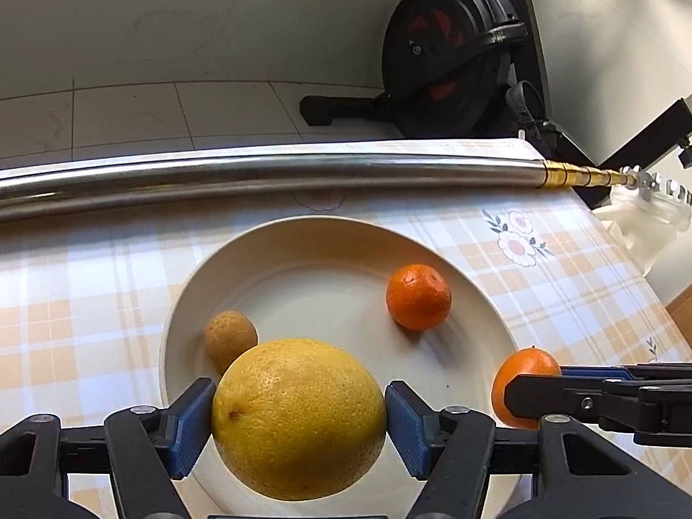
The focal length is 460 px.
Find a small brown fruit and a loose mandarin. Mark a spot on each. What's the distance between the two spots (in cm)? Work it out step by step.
Small brown fruit: pixel (230, 338), depth ≈ 21.1 cm
Loose mandarin: pixel (417, 296), depth ≈ 24.9 cm
Gap across the image ≈ 9.8 cm
Depth gap = 24.9 - 21.1 = 3.8 cm
Straight-line distance = √(gap across the image² + depth gap²) = √(9.8² + 3.8²) = 10.5 cm
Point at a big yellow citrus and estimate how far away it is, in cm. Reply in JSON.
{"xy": [298, 418], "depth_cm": 11.7}
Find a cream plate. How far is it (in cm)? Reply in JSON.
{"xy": [308, 245], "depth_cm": 27.1}
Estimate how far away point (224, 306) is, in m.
0.24
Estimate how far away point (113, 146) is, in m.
1.02
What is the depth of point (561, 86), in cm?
102.2
